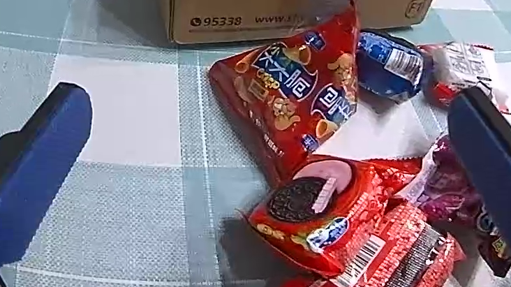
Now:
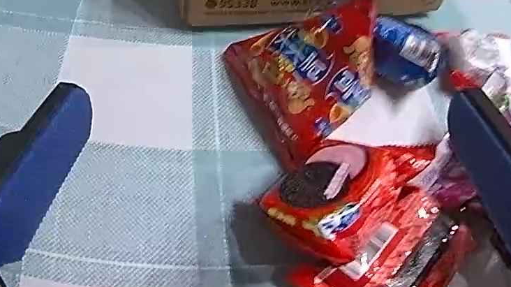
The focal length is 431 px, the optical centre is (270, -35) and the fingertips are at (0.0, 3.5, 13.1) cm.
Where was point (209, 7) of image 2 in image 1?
[194, 25]
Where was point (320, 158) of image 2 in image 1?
[307, 174]
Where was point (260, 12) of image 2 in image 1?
[245, 29]
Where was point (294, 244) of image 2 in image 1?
[284, 258]
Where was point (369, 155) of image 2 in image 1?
[356, 170]
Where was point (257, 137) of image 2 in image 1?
[244, 153]
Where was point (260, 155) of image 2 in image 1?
[247, 171]
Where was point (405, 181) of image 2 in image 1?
[392, 194]
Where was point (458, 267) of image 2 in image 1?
[448, 277]
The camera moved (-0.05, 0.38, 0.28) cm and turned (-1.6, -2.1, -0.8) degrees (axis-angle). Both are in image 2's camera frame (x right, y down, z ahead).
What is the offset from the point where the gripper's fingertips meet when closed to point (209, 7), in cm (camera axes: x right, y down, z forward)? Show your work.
In image 1: (194, 25)
Lens distortion: small
With the camera's turn undone = (194, 25) rotated by (1.6, 2.1, 0.8) degrees = (210, 12)
Parallax in y = 12 − 7 = 5 px, too small to triangulate
Depth by eye ≈ 29.3 cm
Right of the camera = (x − centre x) × depth / focal length = (209 − 270) × 29.3 / 431 = -4.1 cm
Down from the camera = (y − centre y) × depth / focal length = (7 − (-35)) × 29.3 / 431 = 2.9 cm
Offset = (right, down, depth) − fingertips = (-4.1, 2.9, 29.3) − (0.0, 3.5, 13.1) = (-4.1, -0.6, 16.2) cm
Between the fingers? no
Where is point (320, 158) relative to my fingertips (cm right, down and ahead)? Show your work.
In image 1: (307, 174)
Lens distortion: too large to triangulate
Depth by eye ≈ 19.8 cm
Right of the camera ≈ 2.5 cm
Down from the camera ≈ 9.6 cm
Offset = (right, down, depth) − fingertips = (2.5, 9.6, 19.8) − (0.0, 3.5, 13.1) = (2.5, 6.1, 6.7) cm
Between the fingers? no
